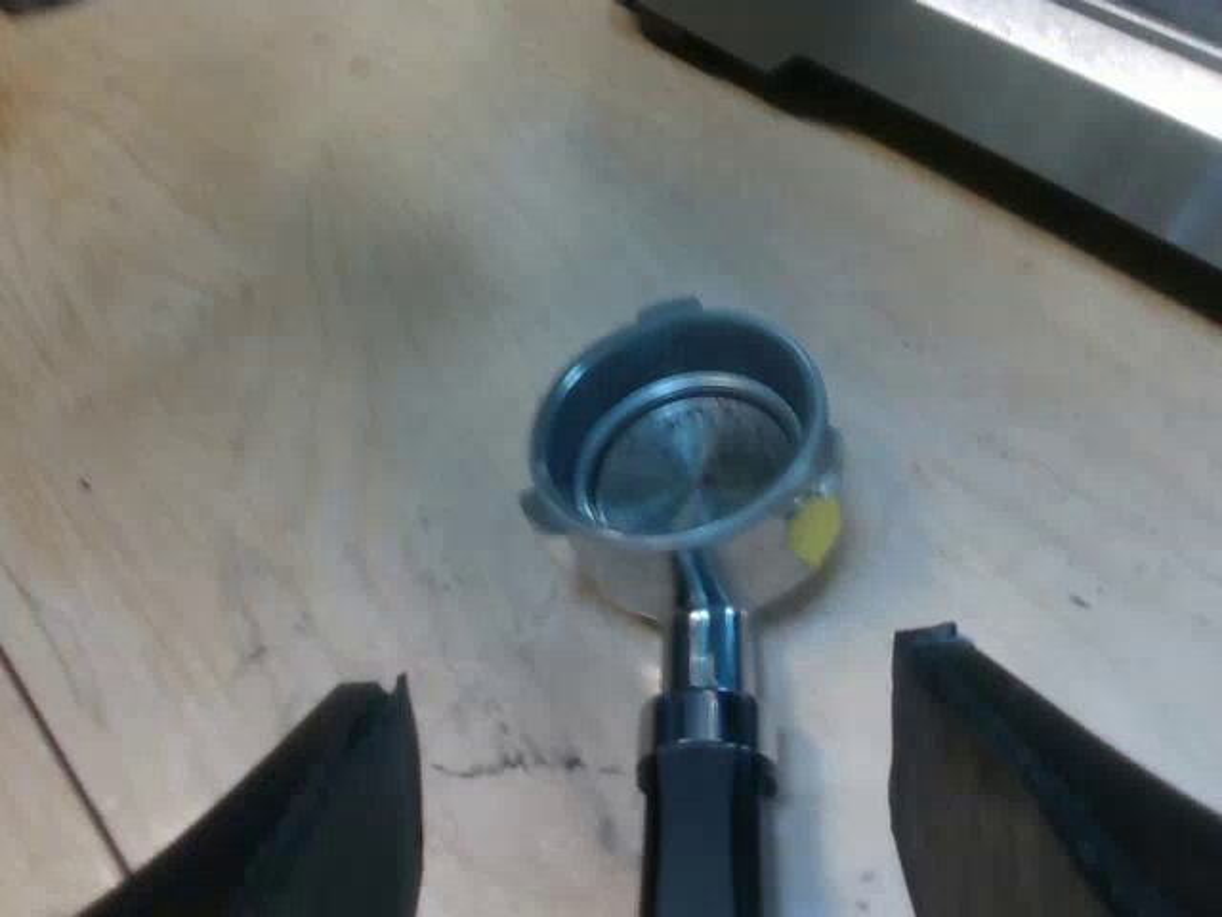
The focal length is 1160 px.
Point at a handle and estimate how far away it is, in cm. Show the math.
Location: (707, 788)
Edge pixels: (646, 829), (758, 829)
Size in the image = 758 - 646 = 112 px
Real size ≈ 1.9 cm
Distance = focal length · real size / size in the image = 1160 · 1.9 / 112 = 19.7 cm
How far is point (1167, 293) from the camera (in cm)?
26.5
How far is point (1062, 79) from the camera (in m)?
0.24
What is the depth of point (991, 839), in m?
0.10
